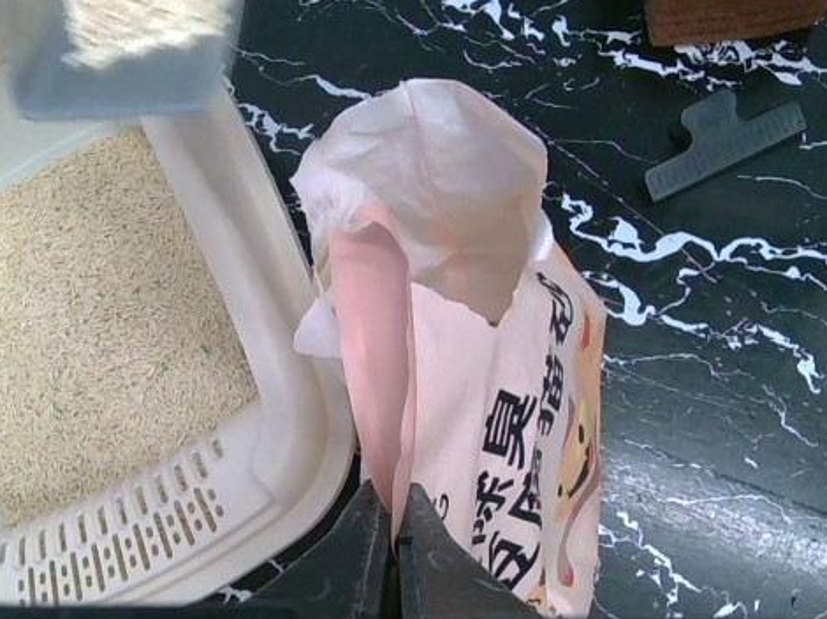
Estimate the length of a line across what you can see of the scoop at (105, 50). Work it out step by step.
Actual span ≈ 5.9 cm
Edges: (4, 50), (233, 50)
Apparent span = 233 − 4 = 229 px
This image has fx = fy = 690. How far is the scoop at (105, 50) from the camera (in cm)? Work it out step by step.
Distance = focal length × actual span ÷ apparent span = 690 × 5.9 ÷ 229 = 17.8 cm
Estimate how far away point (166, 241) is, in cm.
46.3
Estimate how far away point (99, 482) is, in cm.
44.0
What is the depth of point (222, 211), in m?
0.323
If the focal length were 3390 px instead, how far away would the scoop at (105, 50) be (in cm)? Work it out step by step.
Distance = focal length × actual span ÷ apparent span = 3390 × 5.9 ÷ 229 = 87.3 cm
